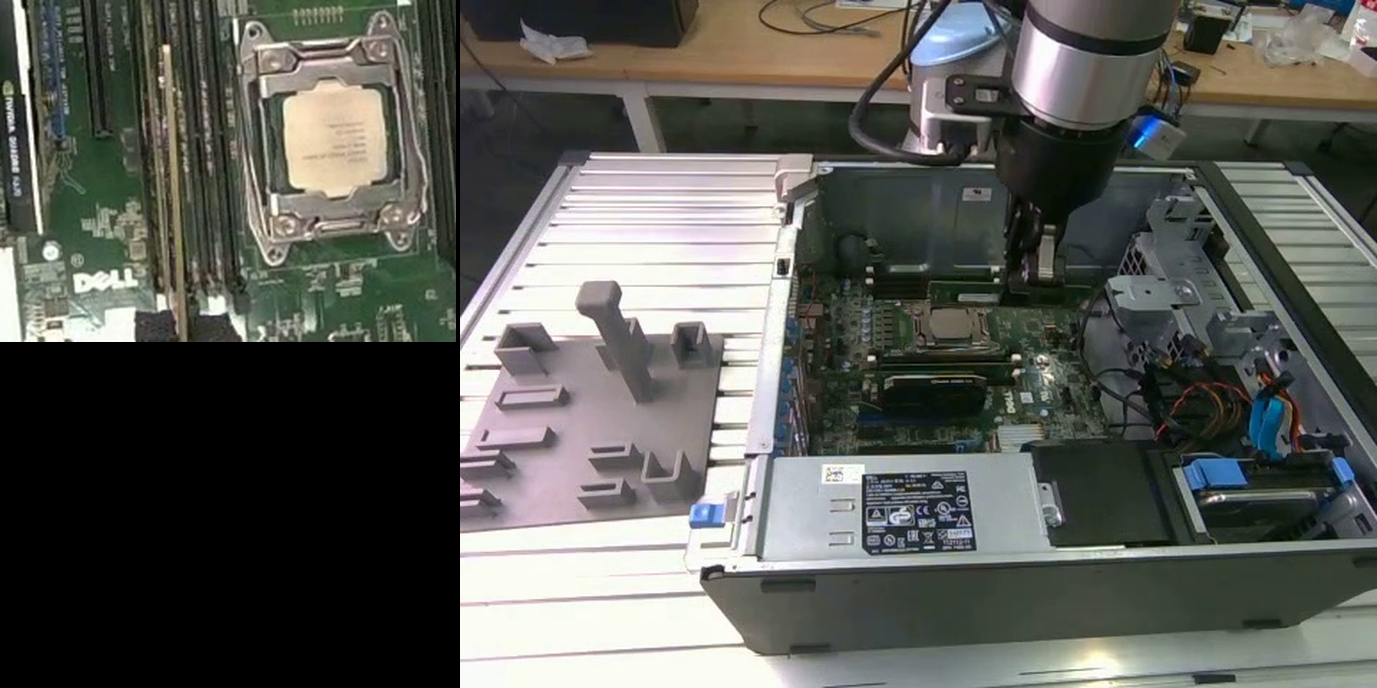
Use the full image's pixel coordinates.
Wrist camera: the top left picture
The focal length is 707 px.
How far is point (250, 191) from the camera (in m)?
0.296
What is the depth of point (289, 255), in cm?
30.0
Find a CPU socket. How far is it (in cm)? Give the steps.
Location: (336, 139)
Opposite edges: (321, 42), (340, 235)
Size in the image = √((340 - 321)² + (235 - 42)²) = 194 px
Physical size ≈ 8.2 cm
Depth = focal length · physical size / size in the image = 707 · 8.2 / 194 = 29.9 cm
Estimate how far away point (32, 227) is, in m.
0.223
